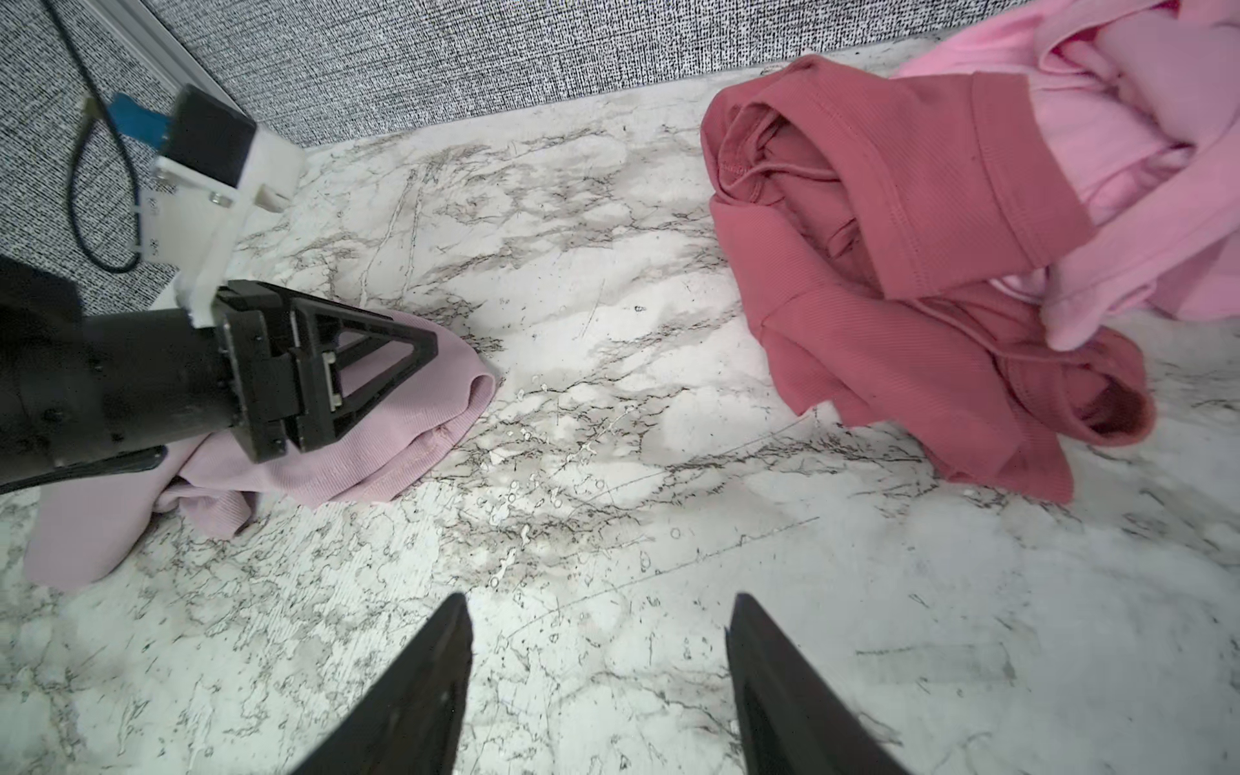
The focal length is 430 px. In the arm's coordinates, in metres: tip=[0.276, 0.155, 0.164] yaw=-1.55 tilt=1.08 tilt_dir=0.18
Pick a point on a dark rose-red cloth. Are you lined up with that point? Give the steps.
Dark rose-red cloth: at (906, 268)
Going straight down, the gripper lands at: (687, 654)
Offset right in the picture ≈ 0.127 m
Offset up in the picture ≈ 0.134 m
Picture right, in the arm's axes = (cos(yaw), sin(yaw)) = (cos(-1.55), sin(-1.55)) = (0.021, -1.000)
Picture up, in the arm's axes = (-sin(yaw), cos(yaw)) = (1.000, 0.021)
Move = offset right * picture right + offset up * picture up = 0.127 * (0.021, -1.000) + 0.134 * (1.000, 0.021) = (0.137, -0.124) m
New position = tip + move = (0.276, 0.155) + (0.137, -0.124) = (0.413, 0.031) m
Length of the move = sqrt(0.137^2 + (-0.124)^2) = 0.185 m
Lined up (within 0.02 m)? 0.185 >= 0.02, so no
